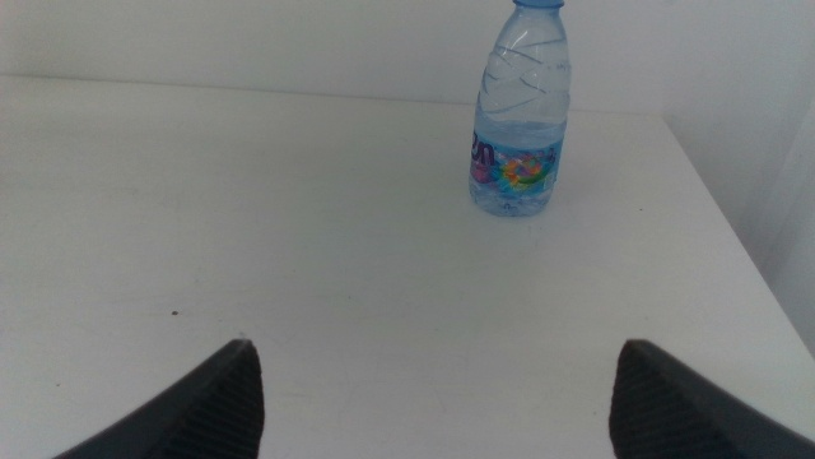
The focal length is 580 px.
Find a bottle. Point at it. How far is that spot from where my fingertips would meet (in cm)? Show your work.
Where the fingertips would meet: at (439, 381), depth ≈ 11.9 cm
Bottle: at (522, 106), depth ≈ 38.9 cm
Ahead = object depth − fingertip depth = 38.9 − 11.9 = 27.0 cm
Right of the fingertips ≈ 7.1 cm
Down from the fingertips ≈ -11.4 cm
Total distance = √(ahead² + right² + down²) = √(27.0² + 7.1² + (-11.4)²) = 30.2 cm
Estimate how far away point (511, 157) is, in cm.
40.7
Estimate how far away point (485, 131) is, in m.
0.409
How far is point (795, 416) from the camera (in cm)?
30.4
